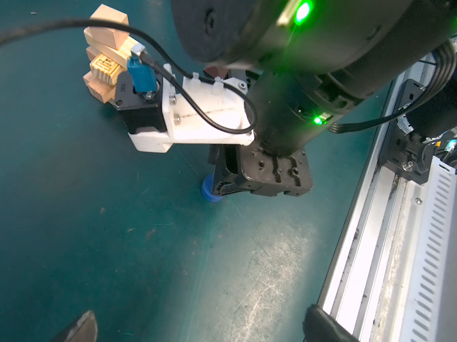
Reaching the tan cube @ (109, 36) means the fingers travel 89 mm to the left, 131 mm up and 202 mm forward.
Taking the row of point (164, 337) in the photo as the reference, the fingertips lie above it.
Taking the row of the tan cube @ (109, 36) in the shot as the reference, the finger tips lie below it.
